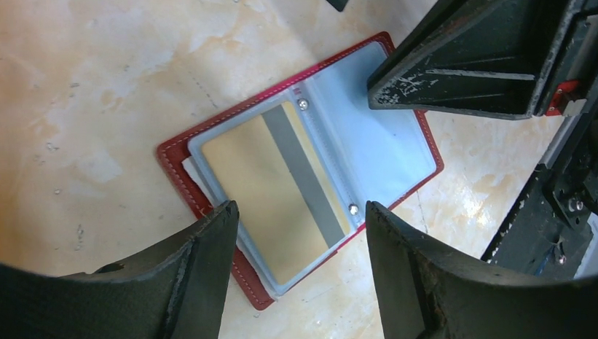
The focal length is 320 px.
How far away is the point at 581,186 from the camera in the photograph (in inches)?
11.63

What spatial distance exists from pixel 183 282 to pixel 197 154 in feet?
0.26

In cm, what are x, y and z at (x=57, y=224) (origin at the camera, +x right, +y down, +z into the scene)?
(-10.4, 2.4, 13.5)

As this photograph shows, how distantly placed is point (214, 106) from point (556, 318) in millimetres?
152

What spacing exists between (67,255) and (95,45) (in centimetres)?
9.3

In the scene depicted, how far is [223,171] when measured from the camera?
15.4 centimetres

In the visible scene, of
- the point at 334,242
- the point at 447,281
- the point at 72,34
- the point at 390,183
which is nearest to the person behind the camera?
the point at 447,281

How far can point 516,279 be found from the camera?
6.0cm

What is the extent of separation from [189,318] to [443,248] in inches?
2.92

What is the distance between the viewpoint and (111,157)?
5.62 inches

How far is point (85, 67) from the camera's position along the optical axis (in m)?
0.14

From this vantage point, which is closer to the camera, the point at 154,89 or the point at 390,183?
the point at 154,89

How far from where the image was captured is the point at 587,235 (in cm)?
32.1

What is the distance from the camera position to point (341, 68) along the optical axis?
181 millimetres

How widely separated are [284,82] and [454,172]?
0.499 ft

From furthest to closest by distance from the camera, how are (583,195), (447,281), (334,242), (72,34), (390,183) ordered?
1. (583,195)
2. (390,183)
3. (334,242)
4. (72,34)
5. (447,281)

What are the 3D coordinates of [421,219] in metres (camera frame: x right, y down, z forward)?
(0.089, 0.036, 0.228)

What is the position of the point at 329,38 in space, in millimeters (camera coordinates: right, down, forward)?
(18, -79, 188)

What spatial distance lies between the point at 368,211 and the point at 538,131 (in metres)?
0.25

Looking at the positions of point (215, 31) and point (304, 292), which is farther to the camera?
point (304, 292)

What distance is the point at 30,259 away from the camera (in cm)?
13.2

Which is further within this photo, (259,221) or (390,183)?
(390,183)

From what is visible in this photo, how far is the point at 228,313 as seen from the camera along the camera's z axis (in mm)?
169
